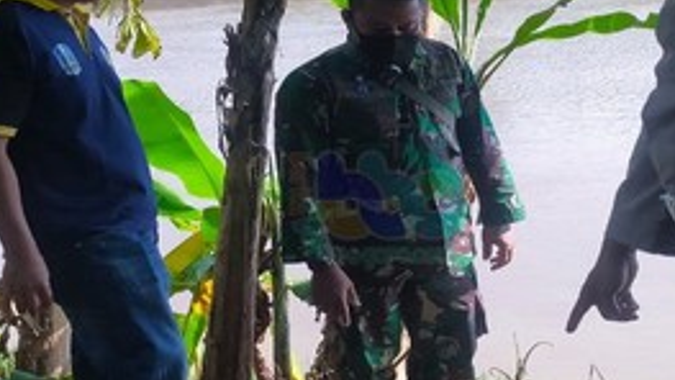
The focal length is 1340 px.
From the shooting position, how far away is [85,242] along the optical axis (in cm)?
332

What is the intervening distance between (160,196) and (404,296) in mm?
1418

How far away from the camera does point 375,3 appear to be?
380 centimetres

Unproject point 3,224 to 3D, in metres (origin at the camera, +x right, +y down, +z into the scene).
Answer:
(-0.78, 0.08, 3.16)

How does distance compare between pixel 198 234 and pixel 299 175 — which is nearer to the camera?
pixel 299 175

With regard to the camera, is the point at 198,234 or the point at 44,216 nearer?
the point at 44,216

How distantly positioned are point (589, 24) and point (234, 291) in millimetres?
1514

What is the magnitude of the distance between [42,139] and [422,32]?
4.26 ft

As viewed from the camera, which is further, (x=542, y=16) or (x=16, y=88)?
(x=542, y=16)

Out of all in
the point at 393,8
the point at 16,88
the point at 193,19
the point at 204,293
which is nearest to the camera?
the point at 16,88

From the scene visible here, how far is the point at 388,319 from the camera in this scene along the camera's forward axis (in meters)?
3.99

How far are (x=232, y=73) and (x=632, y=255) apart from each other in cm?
205

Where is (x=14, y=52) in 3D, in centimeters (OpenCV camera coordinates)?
(-77, -33, 322)

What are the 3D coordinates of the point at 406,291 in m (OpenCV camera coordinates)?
(0.21, 0.30, 3.99)

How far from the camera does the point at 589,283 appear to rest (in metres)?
2.40

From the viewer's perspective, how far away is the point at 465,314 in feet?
13.0

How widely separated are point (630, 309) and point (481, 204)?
5.66 feet

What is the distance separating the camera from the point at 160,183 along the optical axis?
5235 mm

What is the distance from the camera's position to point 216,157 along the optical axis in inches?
193

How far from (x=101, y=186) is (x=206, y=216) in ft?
5.19

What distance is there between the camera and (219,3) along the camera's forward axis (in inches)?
591

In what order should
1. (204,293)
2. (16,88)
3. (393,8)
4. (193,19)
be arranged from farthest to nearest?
(193,19)
(204,293)
(393,8)
(16,88)

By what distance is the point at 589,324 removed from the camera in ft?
28.1
